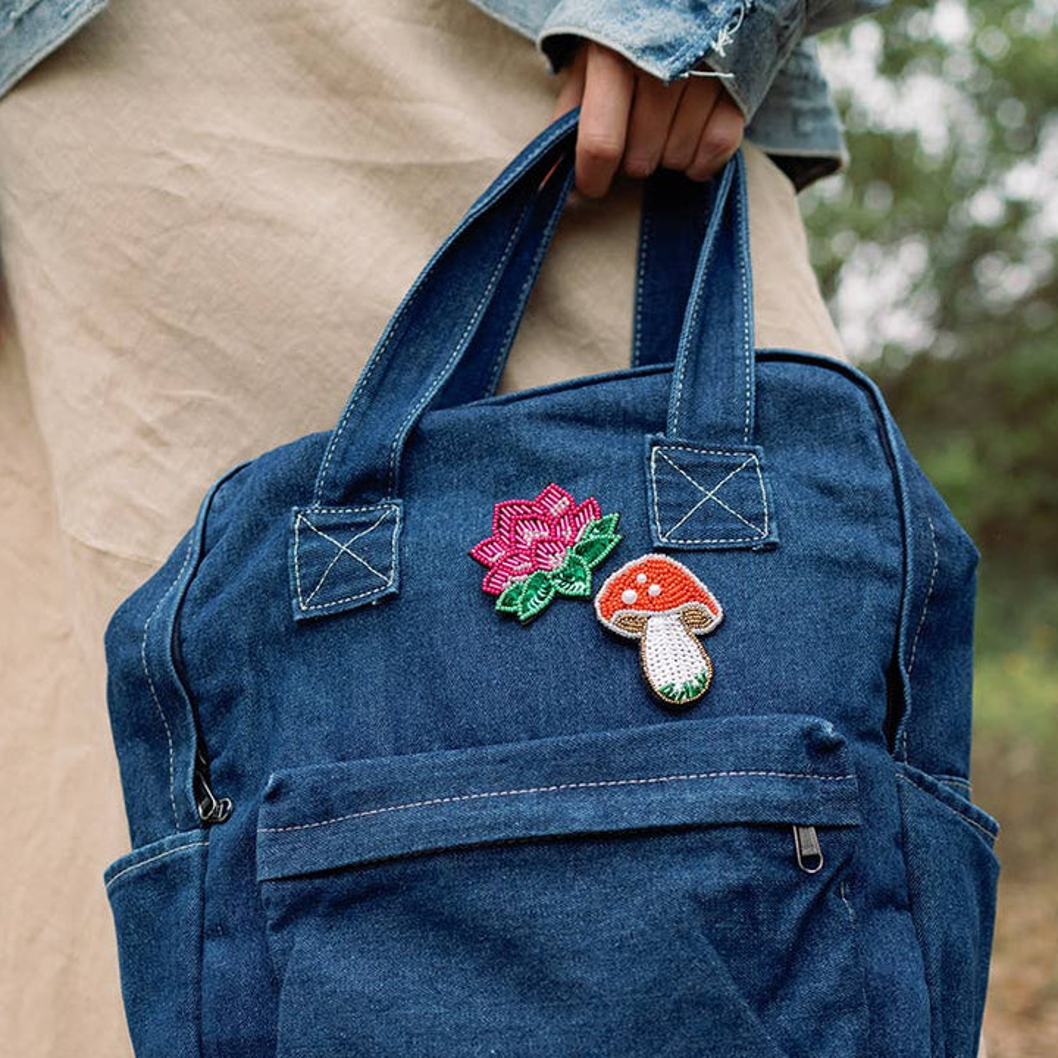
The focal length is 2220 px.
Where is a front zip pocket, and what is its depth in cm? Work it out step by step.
Pixel: (563, 955)
Opposite edges: (279, 1001), (853, 910)
Span in the image = sqrt((853 - 279)**2 + (1001 - 910)**2) = 581 px
Physical span ~ 22.4 cm
Distance = focal length * physical span / span in the image = 2220 * 22.4 / 581 = 85.6 cm
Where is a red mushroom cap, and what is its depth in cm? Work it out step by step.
Pixel: (656, 595)
Opposite edges: (597, 594), (717, 600)
Span in the image = sqrt((717 - 597)**2 + (600 - 594)**2) = 120 px
Physical span ~ 4.8 cm
Distance = focal length * physical span / span in the image = 2220 * 4.8 / 120 = 88.8 cm
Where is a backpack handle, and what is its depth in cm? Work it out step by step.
Pixel: (479, 344)
Opposite edges: (294, 507), (745, 254)
Span in the image = sqrt((745 - 294)**2 + (507 - 254)**2) = 517 px
Physical span ~ 22.5 cm
Distance = focal length * physical span / span in the image = 2220 * 22.5 / 517 = 96.6 cm
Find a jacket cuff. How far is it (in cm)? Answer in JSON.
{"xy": [682, 0], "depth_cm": 94.5}
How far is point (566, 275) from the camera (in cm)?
102.8
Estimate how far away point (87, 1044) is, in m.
1.089
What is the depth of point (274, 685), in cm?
91.7
